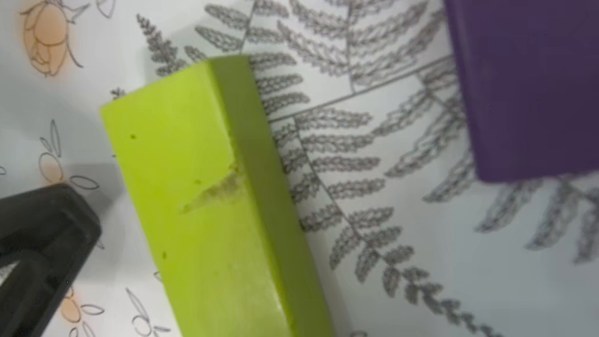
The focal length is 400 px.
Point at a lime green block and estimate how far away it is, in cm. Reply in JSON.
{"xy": [189, 128], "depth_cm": 7.4}
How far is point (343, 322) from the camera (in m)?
0.086
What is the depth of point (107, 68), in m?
0.097
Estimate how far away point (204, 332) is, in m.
0.084
